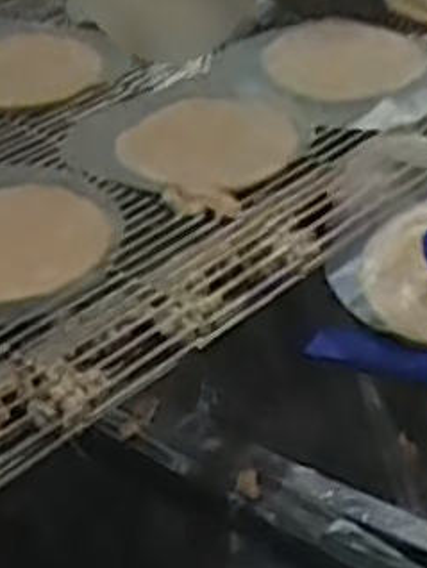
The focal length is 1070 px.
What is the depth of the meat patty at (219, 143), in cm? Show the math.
Endpoints: (115, 140), (302, 146)
True size ≈ 9.0 cm
Size in the image = √((302 - 115)² + (146 - 140)²) = 187 px
Depth = focal length × true size / size in the image = 1070 × 9.0 / 187 = 51.5 cm
